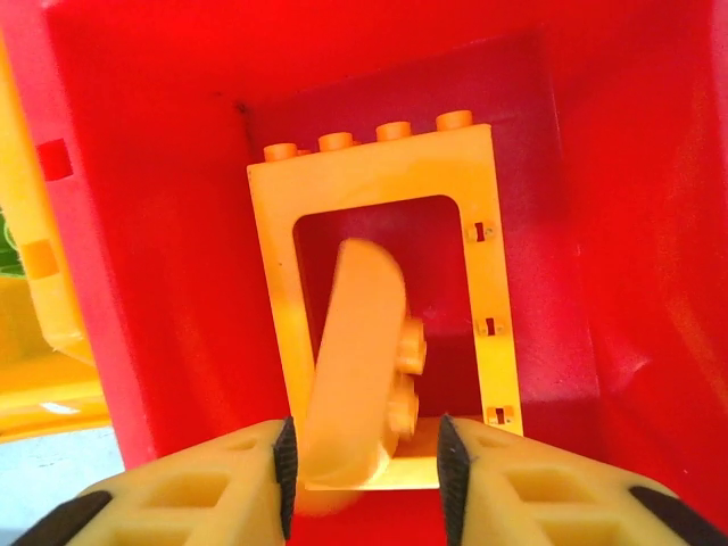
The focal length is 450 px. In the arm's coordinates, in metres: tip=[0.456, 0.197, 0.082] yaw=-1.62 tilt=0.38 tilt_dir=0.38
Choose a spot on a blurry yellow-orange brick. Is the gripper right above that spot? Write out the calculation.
Blurry yellow-orange brick: at (354, 354)
Spot straight below the gripper: (378, 404)
Gap right in the image ≈ -0.008 m
Gap up in the image ≈ 0.012 m
Image right, in the arm's axes = (cos(yaw), sin(yaw)) = (cos(-1.62), sin(-1.62)) = (-0.049, -0.999)
Image up, in the arm's axes = (-sin(yaw), cos(yaw)) = (0.999, -0.049)
Move = gap right * image right + gap up * image up = -0.008 * (-0.049, -0.999) + 0.012 * (0.999, -0.049) = (0.012, 0.007) m
Target = tip + move = (0.456, 0.197) + (0.012, 0.007) = (0.468, 0.204) m
Length of the move = sqrt(0.012^2 + 0.007^2) = 0.014 m
Lined up (within 0.02 m)? 0.014 < 0.02, so yes
